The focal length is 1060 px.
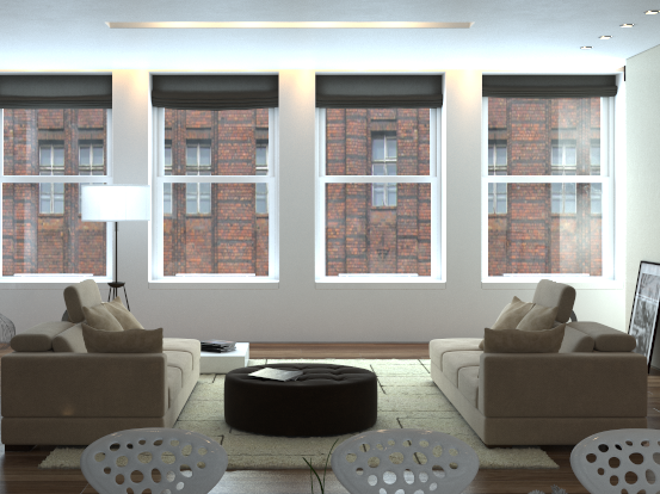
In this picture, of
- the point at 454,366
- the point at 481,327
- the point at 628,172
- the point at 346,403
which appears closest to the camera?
the point at 346,403

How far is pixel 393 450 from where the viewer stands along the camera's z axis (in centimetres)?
314

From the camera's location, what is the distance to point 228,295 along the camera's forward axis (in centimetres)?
1168

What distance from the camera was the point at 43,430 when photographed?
6444mm

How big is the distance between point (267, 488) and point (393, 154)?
6886 mm

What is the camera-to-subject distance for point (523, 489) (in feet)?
18.7

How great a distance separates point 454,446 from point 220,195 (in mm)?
9036

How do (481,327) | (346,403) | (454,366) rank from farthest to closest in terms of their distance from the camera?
(481,327) > (454,366) > (346,403)

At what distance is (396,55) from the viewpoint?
10403 millimetres

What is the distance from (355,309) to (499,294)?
1604 mm

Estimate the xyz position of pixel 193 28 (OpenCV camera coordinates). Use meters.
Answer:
(-1.14, -1.83, 8.75)

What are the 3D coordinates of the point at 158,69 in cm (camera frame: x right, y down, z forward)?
(-190, -196, 1156)

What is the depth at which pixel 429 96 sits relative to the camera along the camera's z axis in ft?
39.1

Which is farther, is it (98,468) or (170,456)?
(170,456)

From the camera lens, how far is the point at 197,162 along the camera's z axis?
12.0 meters

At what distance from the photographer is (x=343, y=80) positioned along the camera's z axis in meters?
11.9

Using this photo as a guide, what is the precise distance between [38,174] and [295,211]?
2977 millimetres

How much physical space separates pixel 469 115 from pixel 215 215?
3060mm

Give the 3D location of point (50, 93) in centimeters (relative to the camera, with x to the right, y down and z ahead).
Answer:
(-315, -173, 1179)

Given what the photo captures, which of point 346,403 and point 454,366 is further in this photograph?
point 454,366

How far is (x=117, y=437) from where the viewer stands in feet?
10.3

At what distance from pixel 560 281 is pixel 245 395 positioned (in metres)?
5.93

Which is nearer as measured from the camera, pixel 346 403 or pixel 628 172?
pixel 346 403
